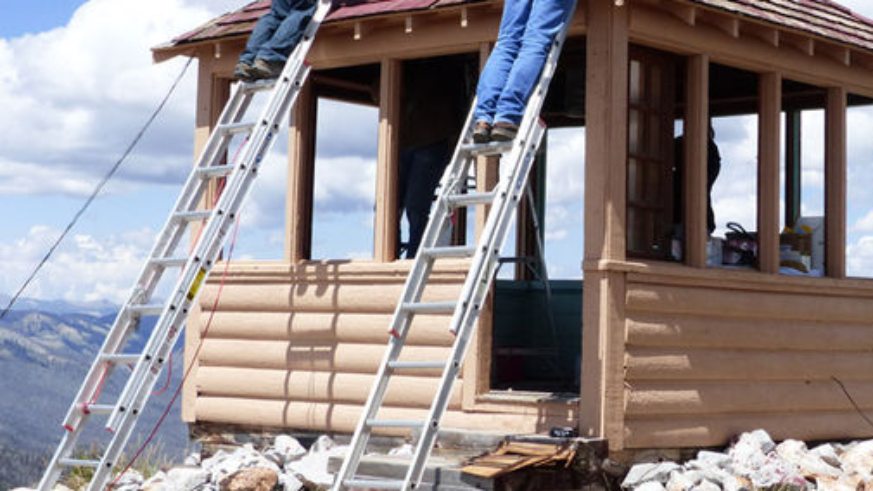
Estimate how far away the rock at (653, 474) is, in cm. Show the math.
Edges: (624, 478), (679, 467)
True span ≈ 34.8 cm
Span in the image = √((679 − 624)² + (478 − 467)²) = 56 px
Focal length ≈ 1450 px
Distance = focal length × true span ÷ span in the image = 1450 × 34.8 ÷ 56 = 901.1 cm
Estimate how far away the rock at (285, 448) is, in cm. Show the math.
Edges: (274, 436), (298, 460)
True span ≈ 23.7 cm
Span in the image = √((298 − 274)² + (460 − 436)²) = 34 px
Distance = focal length × true span ÷ span in the image = 1450 × 23.7 ÷ 34 = 1010.7 cm
